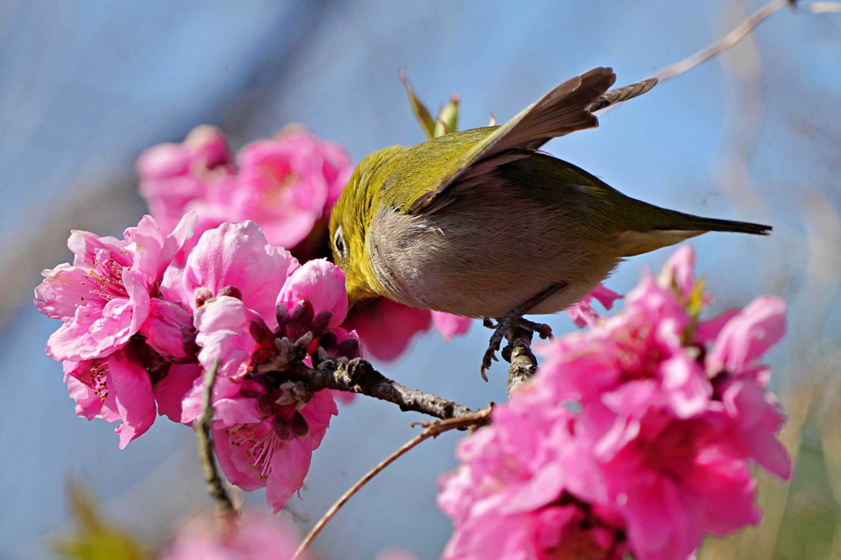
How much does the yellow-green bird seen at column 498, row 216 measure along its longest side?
10.0cm
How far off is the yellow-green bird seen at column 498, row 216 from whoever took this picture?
25.6cm
